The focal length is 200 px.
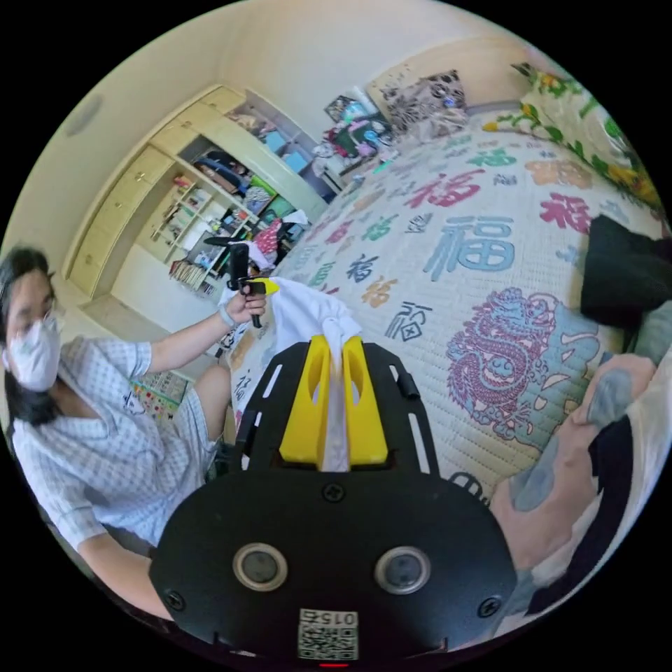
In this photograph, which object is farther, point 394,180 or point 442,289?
point 394,180

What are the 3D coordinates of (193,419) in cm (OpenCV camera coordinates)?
(-50.5, 27.4, 55.2)

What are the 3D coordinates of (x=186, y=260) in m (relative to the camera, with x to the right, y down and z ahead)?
(-2.070, -1.111, 2.104)

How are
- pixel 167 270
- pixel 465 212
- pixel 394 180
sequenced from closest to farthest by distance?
pixel 465 212 < pixel 394 180 < pixel 167 270

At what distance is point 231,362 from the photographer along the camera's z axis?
2.493 feet

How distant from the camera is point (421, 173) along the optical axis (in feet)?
1.628

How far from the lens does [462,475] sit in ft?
0.458

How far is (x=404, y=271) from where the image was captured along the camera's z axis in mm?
322

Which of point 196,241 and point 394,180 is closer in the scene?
point 394,180

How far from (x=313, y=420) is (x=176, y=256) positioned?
3.287 meters

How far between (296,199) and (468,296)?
2.724 metres

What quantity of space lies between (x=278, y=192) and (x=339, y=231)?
2129 mm

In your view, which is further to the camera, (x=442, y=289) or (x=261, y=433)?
(x=442, y=289)

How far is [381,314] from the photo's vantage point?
31.1cm

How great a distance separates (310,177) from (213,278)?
6.118ft

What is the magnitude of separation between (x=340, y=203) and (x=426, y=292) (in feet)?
3.088

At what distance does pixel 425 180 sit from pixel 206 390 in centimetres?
104.0

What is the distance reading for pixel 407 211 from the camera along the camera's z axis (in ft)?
1.341

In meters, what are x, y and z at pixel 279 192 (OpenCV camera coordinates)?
(-0.733, -1.879, 2.017)

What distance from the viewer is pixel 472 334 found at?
197mm

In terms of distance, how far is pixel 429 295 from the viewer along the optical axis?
263 mm

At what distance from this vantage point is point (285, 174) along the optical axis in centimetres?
195.3

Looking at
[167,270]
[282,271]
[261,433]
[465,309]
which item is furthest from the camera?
[167,270]
